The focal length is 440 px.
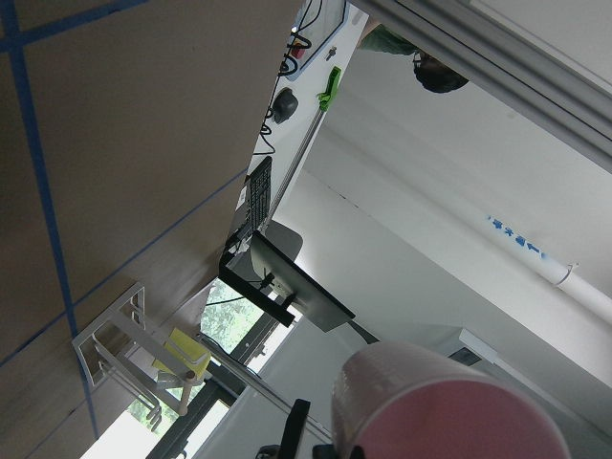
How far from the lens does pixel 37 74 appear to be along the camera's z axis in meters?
0.315

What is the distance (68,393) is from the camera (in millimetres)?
772

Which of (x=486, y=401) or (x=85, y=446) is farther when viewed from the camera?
(x=85, y=446)

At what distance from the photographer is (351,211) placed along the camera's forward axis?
8.200 ft

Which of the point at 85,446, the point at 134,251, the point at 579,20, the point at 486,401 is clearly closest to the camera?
the point at 486,401

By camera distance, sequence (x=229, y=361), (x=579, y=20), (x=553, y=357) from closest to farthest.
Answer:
1. (x=229, y=361)
2. (x=579, y=20)
3. (x=553, y=357)

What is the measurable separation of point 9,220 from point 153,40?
201mm

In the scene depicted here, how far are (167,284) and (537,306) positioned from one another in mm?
2217

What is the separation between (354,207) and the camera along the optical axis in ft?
8.108

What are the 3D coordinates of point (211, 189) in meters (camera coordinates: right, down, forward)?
(-0.160, -0.071, 0.750)

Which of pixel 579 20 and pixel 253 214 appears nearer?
pixel 253 214

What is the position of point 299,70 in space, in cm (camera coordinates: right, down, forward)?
(-1.4, -34.8, 95.5)

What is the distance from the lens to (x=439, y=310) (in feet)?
8.515

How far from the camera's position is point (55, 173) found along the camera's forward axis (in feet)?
1.301

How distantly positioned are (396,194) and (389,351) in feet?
7.973

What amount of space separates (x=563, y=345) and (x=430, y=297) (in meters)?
0.714

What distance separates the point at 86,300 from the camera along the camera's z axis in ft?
1.992

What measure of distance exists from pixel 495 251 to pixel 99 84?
8.265ft

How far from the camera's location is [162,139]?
515 millimetres

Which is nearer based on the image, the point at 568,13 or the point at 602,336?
the point at 568,13

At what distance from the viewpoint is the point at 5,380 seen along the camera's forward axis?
0.547 m

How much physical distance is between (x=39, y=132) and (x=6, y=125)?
0.032 meters

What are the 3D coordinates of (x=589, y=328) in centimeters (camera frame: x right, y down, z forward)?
(156.4, 53.3, 244.7)
